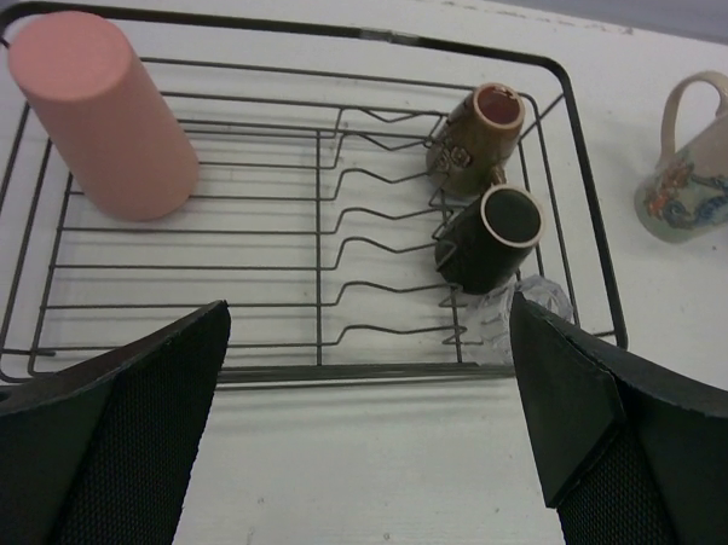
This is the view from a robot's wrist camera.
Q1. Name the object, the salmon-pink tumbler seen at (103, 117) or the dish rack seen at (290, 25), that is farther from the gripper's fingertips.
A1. the dish rack

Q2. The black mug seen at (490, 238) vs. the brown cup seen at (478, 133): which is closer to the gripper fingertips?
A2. the black mug

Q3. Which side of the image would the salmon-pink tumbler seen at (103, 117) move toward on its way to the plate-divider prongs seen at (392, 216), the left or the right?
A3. right

